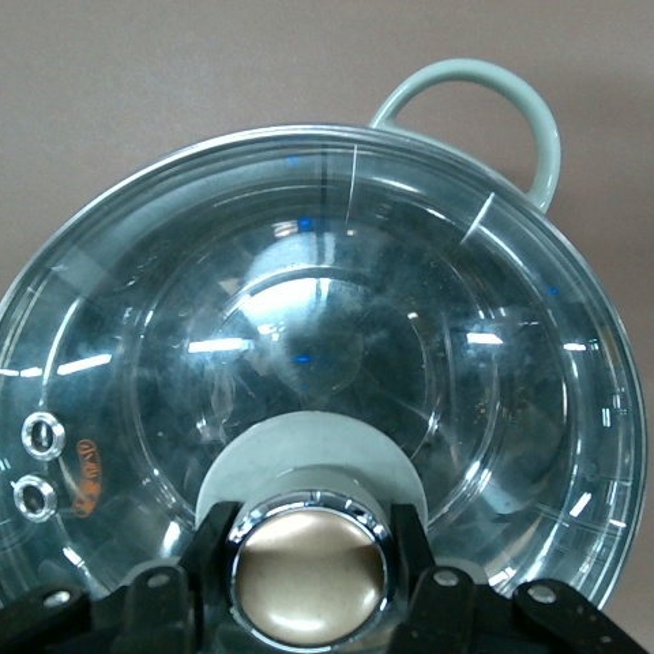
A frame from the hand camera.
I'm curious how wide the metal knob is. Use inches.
1.5 inches.
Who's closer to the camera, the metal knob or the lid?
The metal knob.
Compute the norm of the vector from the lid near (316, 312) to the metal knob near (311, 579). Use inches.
4.3 inches.
